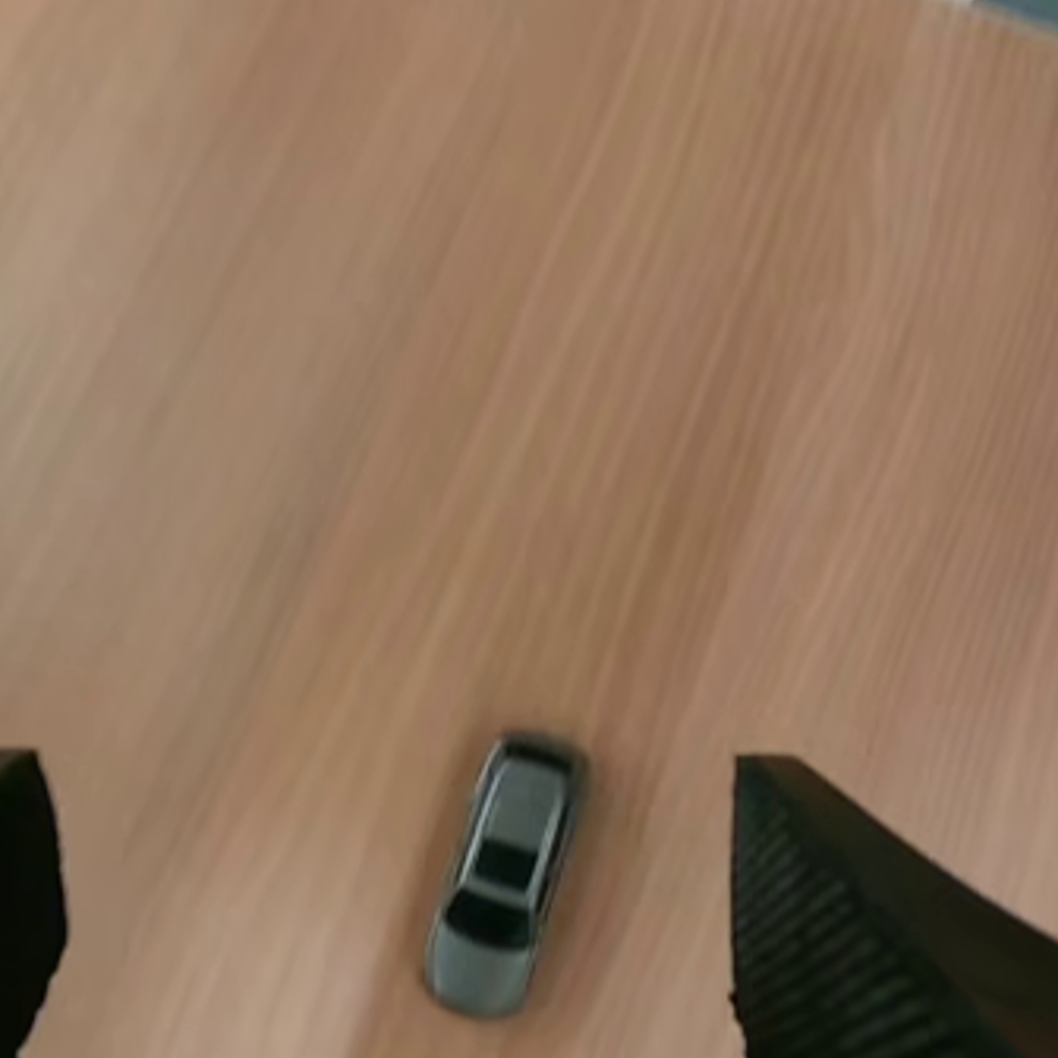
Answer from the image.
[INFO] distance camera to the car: 28.9 cm
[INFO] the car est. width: 2.5 cm
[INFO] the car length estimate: 6.7 cm
